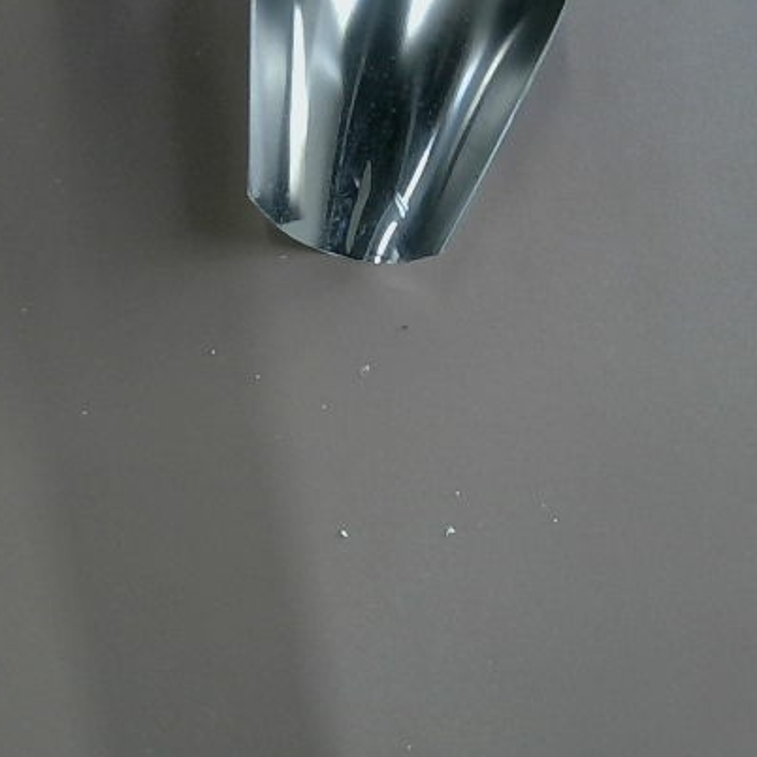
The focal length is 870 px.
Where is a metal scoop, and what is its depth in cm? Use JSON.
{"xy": [400, 53], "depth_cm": 28.1}
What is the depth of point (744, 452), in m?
0.311
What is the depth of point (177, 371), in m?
0.320
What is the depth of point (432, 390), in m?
0.315
